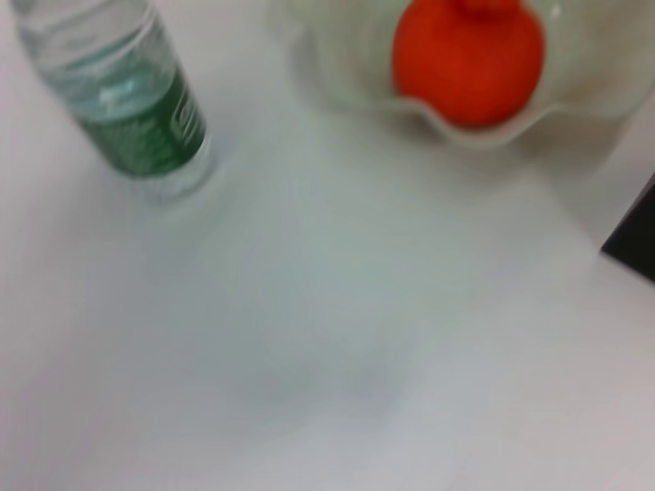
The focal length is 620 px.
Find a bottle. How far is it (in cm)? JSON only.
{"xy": [132, 101], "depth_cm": 27.9}
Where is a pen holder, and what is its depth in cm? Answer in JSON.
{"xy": [635, 235], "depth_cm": 29.8}
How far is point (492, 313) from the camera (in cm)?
32.0
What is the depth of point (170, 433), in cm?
30.7
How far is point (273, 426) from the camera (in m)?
0.305
